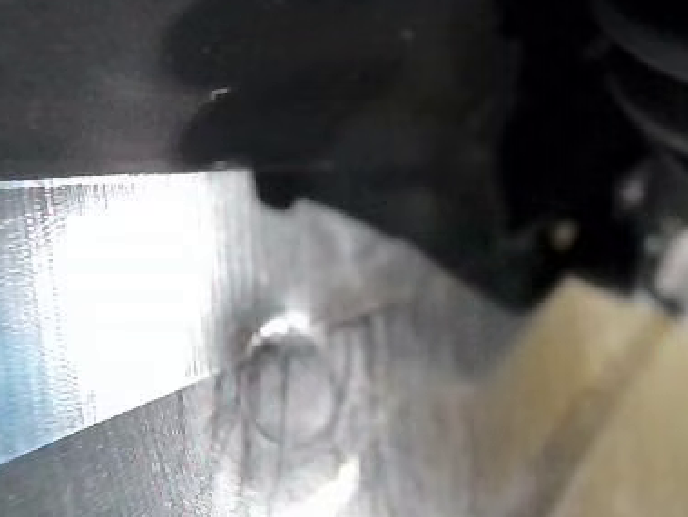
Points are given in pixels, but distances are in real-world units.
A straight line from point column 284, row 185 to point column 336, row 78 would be 1.5 cm long.
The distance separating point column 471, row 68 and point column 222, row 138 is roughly 4.0 cm.
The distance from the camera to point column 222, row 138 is 6.6 cm.
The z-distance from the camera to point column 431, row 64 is 7.9 cm.
